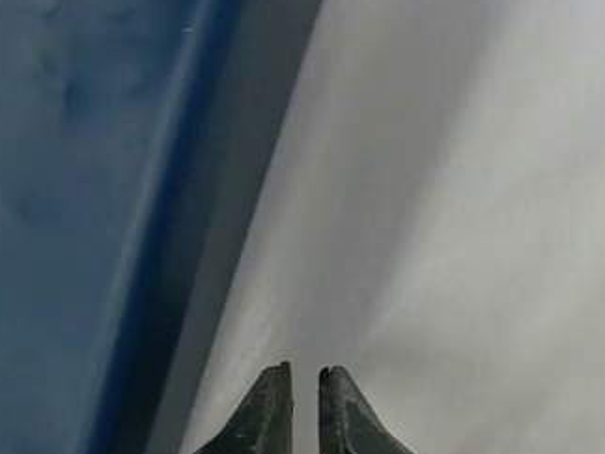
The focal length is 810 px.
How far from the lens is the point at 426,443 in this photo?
0.585ft

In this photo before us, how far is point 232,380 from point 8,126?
0.087 m

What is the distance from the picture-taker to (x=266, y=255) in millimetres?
179

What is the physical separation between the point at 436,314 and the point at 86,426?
0.085m

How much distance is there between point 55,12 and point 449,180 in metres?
0.090

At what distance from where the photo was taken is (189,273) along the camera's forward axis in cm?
12.9

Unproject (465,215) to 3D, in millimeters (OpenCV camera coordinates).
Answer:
(35, -2, 172)

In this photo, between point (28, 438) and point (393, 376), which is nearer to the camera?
point (28, 438)

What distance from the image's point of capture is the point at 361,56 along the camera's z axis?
0.565 ft

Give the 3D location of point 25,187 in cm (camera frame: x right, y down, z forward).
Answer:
(-3.9, -0.5, 11.6)

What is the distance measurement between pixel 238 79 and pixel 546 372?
3.86 inches

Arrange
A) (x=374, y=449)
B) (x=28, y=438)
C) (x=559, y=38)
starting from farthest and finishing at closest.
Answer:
(x=559, y=38) > (x=28, y=438) > (x=374, y=449)

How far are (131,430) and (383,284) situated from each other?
0.070 metres

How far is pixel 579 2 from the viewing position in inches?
6.52

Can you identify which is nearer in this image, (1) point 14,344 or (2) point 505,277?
(1) point 14,344

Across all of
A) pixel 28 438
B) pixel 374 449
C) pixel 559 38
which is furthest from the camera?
pixel 559 38

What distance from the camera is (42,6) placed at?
0.113m

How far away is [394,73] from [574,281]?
5.8 cm

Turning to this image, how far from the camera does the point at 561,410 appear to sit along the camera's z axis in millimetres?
174

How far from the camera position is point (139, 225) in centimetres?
11.1

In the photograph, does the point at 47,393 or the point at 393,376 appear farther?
the point at 393,376

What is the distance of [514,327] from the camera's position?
0.568 ft

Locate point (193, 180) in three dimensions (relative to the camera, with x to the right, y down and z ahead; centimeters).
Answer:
(-1.5, -0.6, 11.4)
